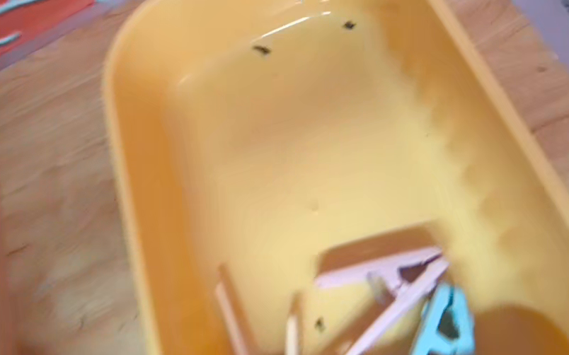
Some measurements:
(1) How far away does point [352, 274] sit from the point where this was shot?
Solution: Approximately 248 mm
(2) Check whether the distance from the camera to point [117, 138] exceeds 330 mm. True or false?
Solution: False
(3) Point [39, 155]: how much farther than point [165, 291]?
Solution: Approximately 92 mm
